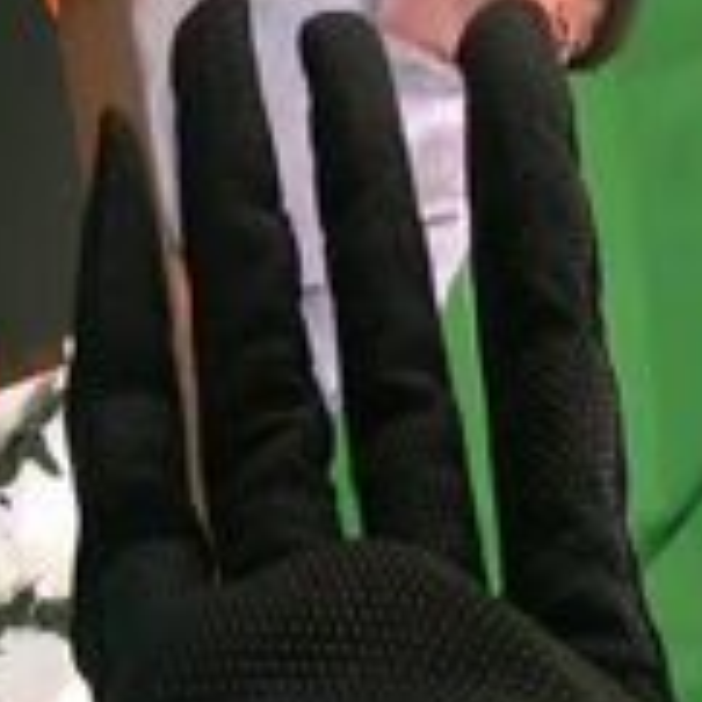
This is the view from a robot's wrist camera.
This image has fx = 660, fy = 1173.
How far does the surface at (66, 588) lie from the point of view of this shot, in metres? approx. 0.312 m
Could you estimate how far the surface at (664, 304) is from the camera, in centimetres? approx. 137.2 cm
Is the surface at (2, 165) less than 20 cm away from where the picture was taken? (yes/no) no
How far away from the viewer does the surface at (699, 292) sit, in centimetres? approx. 136.3 cm
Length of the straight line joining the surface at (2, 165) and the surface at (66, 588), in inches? approx. 4.7 in
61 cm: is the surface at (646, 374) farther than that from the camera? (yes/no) yes
